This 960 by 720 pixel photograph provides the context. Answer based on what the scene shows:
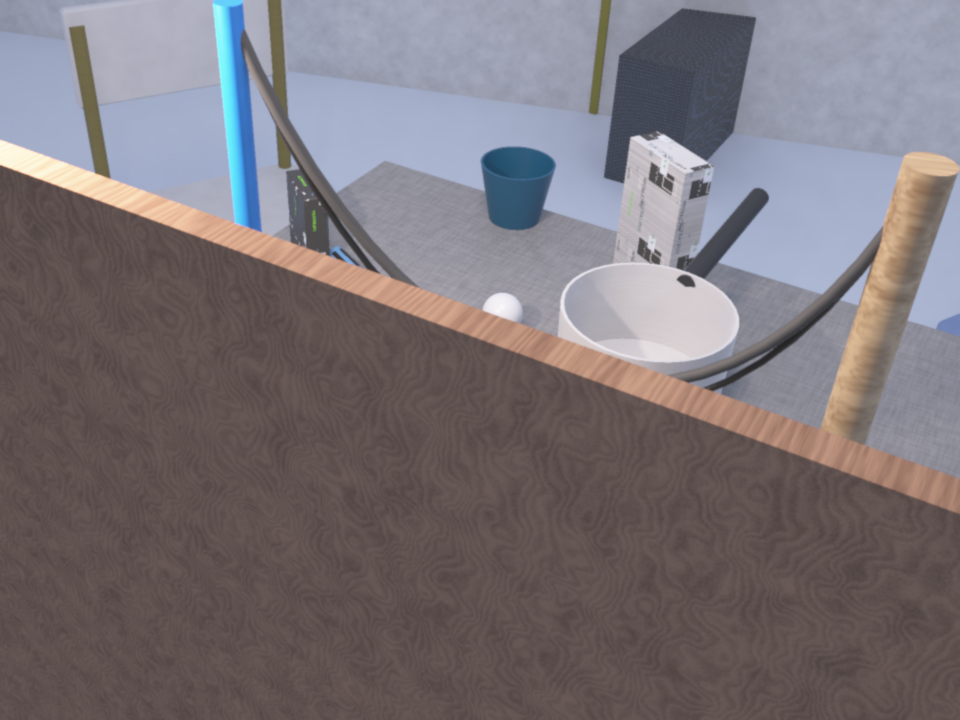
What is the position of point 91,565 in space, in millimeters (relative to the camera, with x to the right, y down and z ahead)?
(-273, 144, 757)

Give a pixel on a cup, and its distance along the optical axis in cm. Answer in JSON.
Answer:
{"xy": [516, 195], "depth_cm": 129.1}

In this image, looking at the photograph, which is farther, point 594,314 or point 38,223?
point 594,314

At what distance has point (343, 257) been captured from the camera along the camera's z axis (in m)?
1.220

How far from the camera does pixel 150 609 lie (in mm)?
746

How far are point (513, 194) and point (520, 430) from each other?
844 millimetres

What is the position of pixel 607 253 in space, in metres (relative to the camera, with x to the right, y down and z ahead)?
(0.153, -0.128, 1.296)

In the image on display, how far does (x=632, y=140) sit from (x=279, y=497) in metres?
0.710

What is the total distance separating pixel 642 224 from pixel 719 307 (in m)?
0.175

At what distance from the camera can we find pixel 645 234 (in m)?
1.197

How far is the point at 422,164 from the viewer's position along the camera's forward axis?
11.091 feet

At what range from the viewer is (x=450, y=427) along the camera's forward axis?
19.71 inches

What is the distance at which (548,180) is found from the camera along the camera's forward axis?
129.7 cm

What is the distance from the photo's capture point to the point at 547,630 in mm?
541

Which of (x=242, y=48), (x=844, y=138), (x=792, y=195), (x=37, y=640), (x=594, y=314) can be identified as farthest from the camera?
(x=844, y=138)

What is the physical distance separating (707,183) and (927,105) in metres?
2.712

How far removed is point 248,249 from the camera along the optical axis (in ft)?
1.684

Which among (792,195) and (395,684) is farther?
(792,195)
